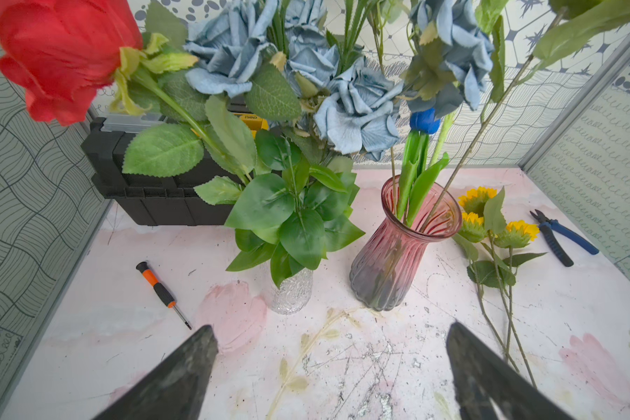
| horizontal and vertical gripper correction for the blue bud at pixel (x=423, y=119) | right by 10.0 centimeters, up by 4.9 centimeters |
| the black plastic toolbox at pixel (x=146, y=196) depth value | 38.1 centimeters |
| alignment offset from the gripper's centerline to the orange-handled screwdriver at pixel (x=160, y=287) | left by 27.5 centimeters, down by 19.5 centimeters |
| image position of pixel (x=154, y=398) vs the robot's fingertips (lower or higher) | lower |
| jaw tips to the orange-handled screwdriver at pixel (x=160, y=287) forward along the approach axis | 22.0 centimeters |
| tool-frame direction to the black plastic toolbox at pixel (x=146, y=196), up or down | down |
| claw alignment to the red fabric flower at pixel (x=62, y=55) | left by 11.7 centimeters, up by 9.6 centimeters |
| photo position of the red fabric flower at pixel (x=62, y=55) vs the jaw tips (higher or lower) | higher |
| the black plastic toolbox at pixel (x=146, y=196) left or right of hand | left |
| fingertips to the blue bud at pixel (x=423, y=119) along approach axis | 20.5 centimeters |
